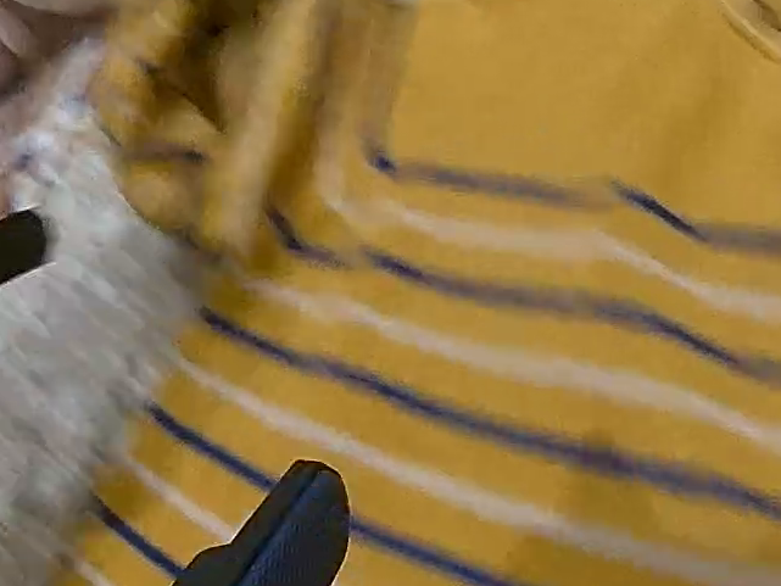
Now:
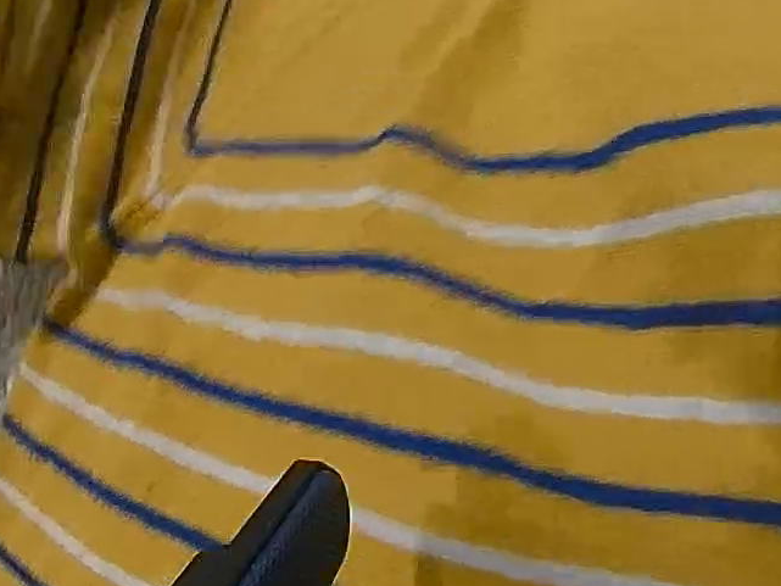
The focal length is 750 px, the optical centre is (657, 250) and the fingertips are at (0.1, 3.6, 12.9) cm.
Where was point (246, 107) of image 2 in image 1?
[434, 134]
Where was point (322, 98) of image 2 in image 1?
[512, 137]
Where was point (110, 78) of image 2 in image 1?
[290, 81]
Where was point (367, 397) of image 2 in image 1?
[577, 430]
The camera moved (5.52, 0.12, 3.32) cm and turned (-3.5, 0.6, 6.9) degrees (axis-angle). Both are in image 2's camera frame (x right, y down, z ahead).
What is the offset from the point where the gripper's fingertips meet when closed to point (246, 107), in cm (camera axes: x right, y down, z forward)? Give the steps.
Match in image 1: (434, 134)
Lens distortion: too large to triangulate
Depth ≈ 24.0 cm
Right of the camera ≈ -15.0 cm
Down from the camera ≈ -5.2 cm
Offset = (right, down, depth) − fingertips = (-15.0, -5.2, 24.0) − (0.1, 3.6, 12.9) = (-15.1, -8.8, 11.1) cm
Would the fingertips close on that exact spot? no
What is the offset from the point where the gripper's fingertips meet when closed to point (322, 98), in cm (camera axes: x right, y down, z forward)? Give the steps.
Match in image 1: (512, 137)
Lens distortion: too large to triangulate
Depth ≈ 23.1 cm
Right of the camera ≈ -11.3 cm
Down from the camera ≈ -5.1 cm
Offset = (right, down, depth) − fingertips = (-11.3, -5.1, 23.1) − (0.1, 3.6, 12.9) = (-11.4, -8.7, 10.2) cm
Would the fingertips close on that exact spot? no
